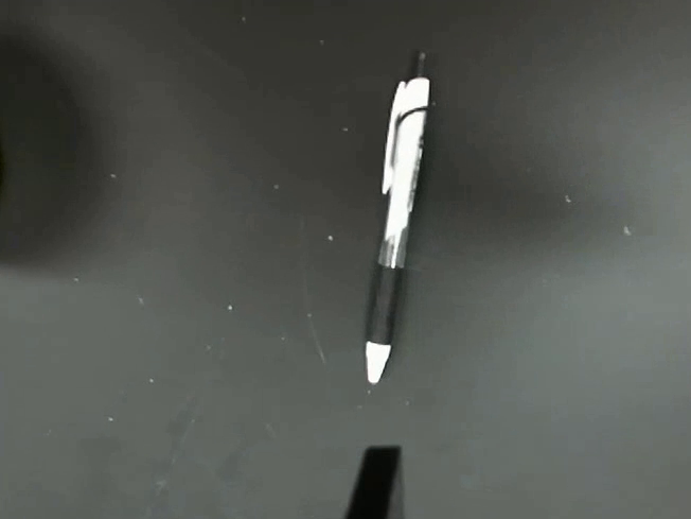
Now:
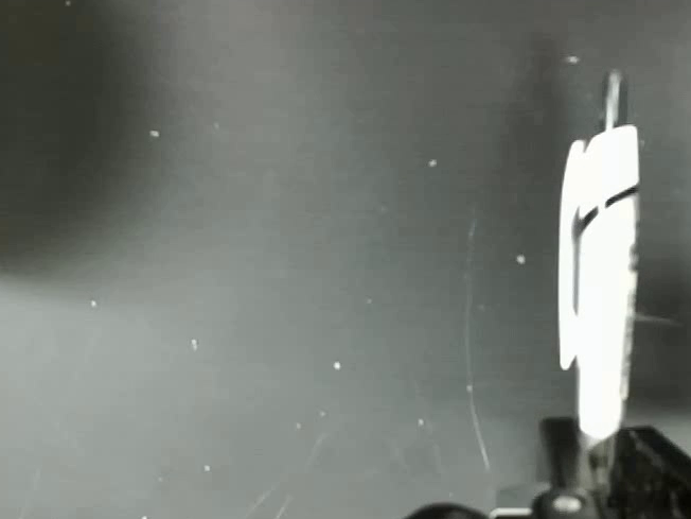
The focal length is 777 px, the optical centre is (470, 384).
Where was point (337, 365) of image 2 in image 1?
[230, 304]
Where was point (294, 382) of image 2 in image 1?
[204, 319]
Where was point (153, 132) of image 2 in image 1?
[112, 175]
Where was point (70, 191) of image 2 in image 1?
[60, 212]
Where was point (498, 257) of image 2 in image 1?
[318, 236]
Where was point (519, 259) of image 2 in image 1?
[330, 237]
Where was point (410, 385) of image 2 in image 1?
[274, 315]
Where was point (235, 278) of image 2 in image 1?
[165, 258]
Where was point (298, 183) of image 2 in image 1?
[200, 200]
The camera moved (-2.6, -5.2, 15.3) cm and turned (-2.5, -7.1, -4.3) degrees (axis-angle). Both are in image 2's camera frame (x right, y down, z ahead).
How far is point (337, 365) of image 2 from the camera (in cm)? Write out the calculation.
In image 1: (230, 304)
Lens distortion: small
With the camera's turn undone = (230, 304) rotated by (2.5, 7.1, 4.3) degrees = (339, 259)
Disparity in y = 259 - 365 = -106 px
Pixels from centre = 259 - 384 = -125 px
Depth = (focal length * move down - pixels from centre * move ahead) / disparity = (777 * (-5.2) - (-125) * 15.3) / (-106) = (-4040.4 - (-1912.5)) / (-106) = -2127.9 / (-106) = 20.1 cm
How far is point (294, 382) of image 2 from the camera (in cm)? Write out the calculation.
In image 1: (204, 319)
Lens distortion: small
With the camera's turn undone = (204, 319) rotated by (2.5, 7.1, 4.3) degrees = (313, 272)
Disparity in y = 272 - 382 = -110 px
Pixels from centre = 272 - 384 = -112 px
Depth = (focal length * move down - pixels from centre * move ahead) / disparity = (777 * (-5.2) - (-112) * 15.3) / (-110) = (-4040.4 - (-1713.6)) / (-110) = -2326.8 / (-110) = 21.2 cm
